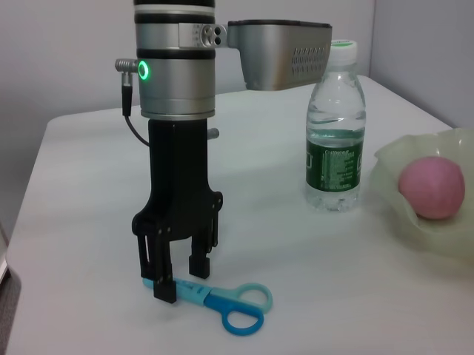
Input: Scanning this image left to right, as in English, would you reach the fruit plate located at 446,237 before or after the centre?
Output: after
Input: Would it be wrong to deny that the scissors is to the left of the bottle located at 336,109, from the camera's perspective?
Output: yes
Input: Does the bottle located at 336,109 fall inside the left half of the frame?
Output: no
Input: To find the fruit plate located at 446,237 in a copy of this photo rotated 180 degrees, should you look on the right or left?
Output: left
